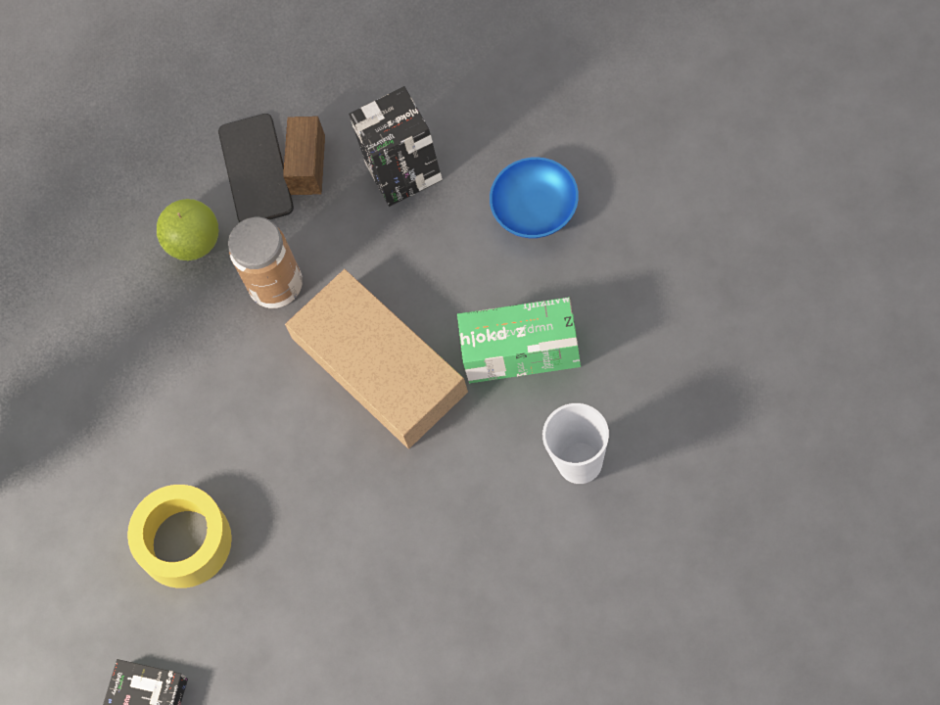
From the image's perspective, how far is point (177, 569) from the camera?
7.103ft

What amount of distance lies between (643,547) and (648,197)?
0.446 metres

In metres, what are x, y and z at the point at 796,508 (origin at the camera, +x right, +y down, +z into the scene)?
(0.373, 0.178, 2.165)

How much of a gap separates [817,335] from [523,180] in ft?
1.341

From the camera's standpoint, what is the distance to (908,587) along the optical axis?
211.9 centimetres

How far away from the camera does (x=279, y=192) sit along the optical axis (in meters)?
2.377

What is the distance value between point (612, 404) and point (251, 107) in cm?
62.0

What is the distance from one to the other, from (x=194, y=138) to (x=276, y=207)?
156 mm

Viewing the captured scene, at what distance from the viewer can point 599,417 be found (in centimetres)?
212.6

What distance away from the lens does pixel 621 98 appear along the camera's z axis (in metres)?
2.385

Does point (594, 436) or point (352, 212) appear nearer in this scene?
point (594, 436)

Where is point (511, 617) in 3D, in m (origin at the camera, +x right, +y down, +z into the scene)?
(0.047, 0.301, 2.153)

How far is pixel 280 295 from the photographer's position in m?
2.292

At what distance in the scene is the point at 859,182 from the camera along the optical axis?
230.8 cm

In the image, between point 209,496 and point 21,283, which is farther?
point 21,283

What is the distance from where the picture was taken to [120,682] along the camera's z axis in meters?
2.140

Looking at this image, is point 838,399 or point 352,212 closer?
point 838,399
